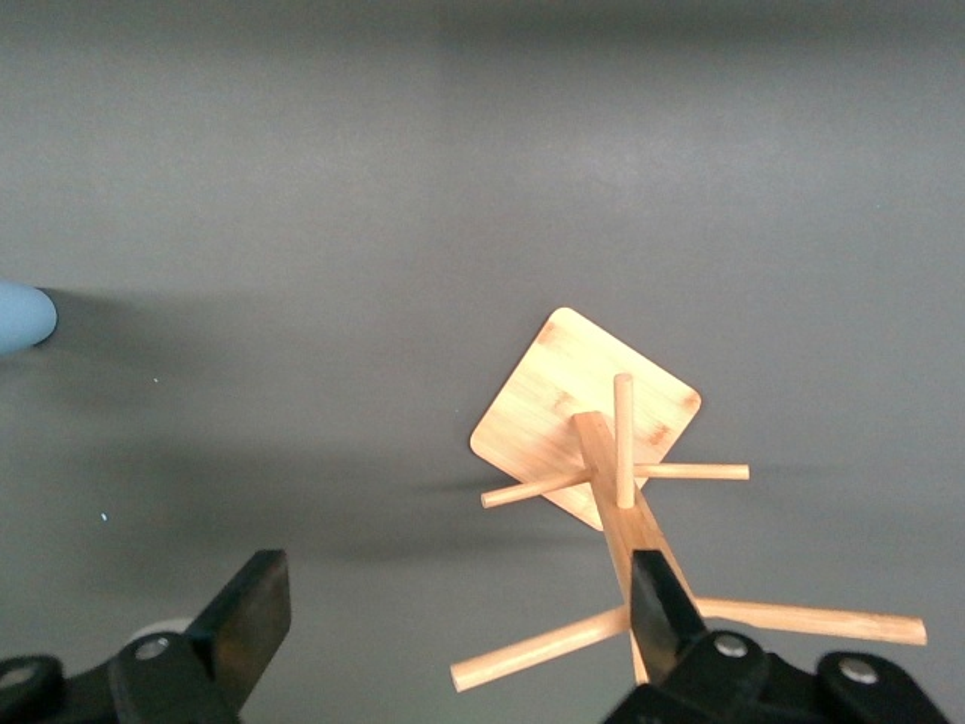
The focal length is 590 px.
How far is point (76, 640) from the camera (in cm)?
61.0
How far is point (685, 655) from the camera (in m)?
0.11
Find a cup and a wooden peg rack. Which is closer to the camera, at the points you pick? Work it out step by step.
Cup: at (23, 314), depth: about 51.5 cm
Wooden peg rack: at (603, 438), depth: about 45.3 cm
Depths: 45.3 < 51.5
Closer: wooden peg rack
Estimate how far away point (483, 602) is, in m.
0.58
